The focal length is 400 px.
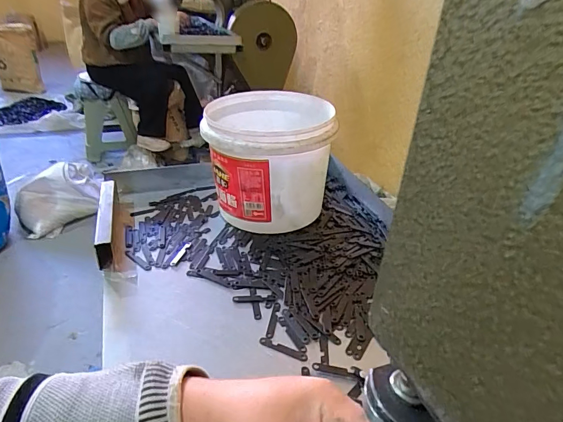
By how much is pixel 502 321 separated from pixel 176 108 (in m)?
2.643

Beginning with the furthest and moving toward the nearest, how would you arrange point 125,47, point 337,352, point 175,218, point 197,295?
1. point 125,47
2. point 175,218
3. point 197,295
4. point 337,352

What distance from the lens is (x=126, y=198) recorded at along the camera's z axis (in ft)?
2.115

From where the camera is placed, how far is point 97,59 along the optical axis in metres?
2.233

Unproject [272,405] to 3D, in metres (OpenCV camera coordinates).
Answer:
(-0.006, 0.116, 0.237)

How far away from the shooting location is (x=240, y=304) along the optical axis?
454 mm

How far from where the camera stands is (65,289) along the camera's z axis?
161.8cm

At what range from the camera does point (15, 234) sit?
6.015 feet

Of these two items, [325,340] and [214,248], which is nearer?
[325,340]

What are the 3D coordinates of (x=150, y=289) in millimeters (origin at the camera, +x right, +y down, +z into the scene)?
(-155, 93, 469)

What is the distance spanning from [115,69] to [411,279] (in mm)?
2493

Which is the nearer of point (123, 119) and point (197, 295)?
point (197, 295)

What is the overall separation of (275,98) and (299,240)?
232mm

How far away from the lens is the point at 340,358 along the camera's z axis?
1.306 feet

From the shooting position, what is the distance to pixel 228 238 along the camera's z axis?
0.567 m

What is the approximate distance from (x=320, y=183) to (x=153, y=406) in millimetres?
357

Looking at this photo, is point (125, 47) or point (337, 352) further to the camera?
point (125, 47)

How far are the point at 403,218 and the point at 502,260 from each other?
0.028 metres

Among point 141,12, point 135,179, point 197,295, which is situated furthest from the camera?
point 141,12

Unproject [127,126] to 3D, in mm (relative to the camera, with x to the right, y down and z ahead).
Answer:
(-968, -529, 2499)

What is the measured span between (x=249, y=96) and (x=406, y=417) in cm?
55.9

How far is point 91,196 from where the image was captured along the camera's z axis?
1.972 metres

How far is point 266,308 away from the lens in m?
0.451
